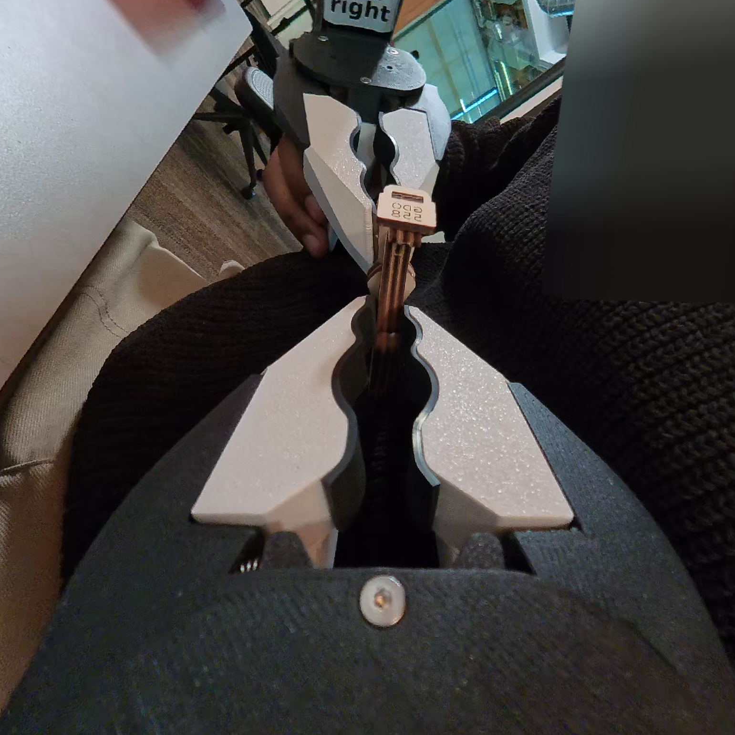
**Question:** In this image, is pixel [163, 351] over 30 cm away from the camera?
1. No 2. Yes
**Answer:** 1

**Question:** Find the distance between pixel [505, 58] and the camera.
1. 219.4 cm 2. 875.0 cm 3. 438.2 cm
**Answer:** 3

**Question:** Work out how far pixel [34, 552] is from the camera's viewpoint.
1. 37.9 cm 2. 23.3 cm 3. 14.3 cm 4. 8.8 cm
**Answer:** 3

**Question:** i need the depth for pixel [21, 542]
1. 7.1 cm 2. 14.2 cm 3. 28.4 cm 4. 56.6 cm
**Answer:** 2

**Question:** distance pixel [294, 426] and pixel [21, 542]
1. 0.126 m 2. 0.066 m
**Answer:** 1

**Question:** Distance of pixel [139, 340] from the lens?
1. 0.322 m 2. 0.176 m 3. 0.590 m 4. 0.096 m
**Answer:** 2

